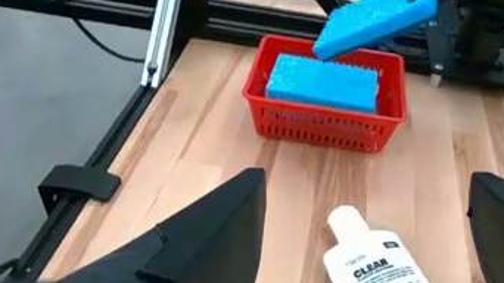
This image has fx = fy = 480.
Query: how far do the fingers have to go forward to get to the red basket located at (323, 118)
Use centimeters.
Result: 32.2
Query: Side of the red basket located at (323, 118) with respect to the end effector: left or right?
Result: left
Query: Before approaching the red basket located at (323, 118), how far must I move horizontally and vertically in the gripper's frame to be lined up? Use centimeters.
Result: left 1.1, down 11.1
